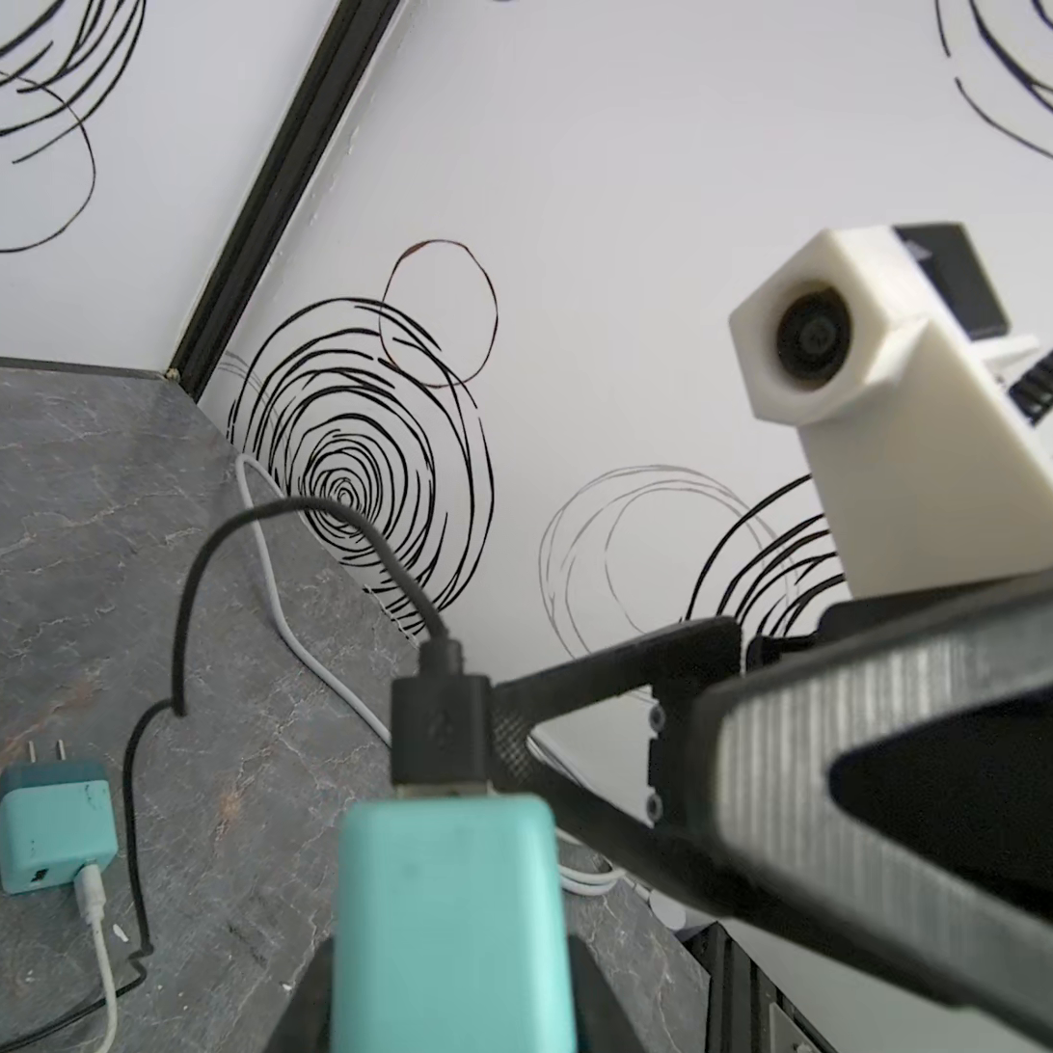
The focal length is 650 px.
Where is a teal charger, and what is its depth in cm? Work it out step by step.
Location: (451, 903)
Edges: (332, 975), (570, 975)
Size in pixels = 570 - 332 = 238 px
True size ≈ 2.7 cm
Depth = focal length × true size / size in pixels = 650 × 2.7 / 238 = 7.4 cm
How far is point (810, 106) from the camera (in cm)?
44.6
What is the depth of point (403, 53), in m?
0.553
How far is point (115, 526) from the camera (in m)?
0.458
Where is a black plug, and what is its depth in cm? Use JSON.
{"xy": [436, 730], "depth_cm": 8.9}
